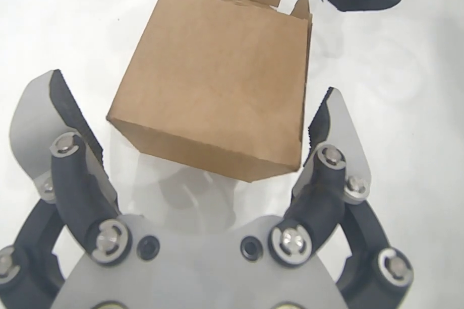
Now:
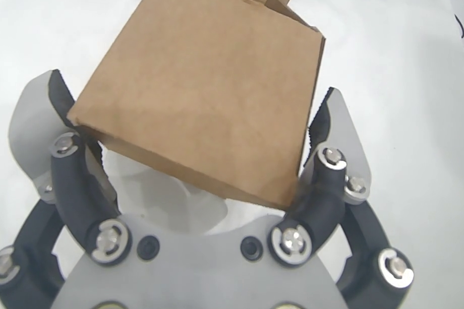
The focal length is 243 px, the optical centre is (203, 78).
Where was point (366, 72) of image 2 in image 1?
[378, 63]
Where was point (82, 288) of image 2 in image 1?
on the gripper
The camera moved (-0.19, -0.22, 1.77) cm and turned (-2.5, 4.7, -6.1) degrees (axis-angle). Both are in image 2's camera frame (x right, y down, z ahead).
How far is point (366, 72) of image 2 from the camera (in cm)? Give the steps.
Match in image 1: (378, 63)
Lens distortion: too large to triangulate
Depth by eye ~ 21.5 cm
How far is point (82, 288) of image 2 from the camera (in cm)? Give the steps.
Match in image 1: it moves with the camera, so can't triangulate
Depth by eye ~ 5.0 cm
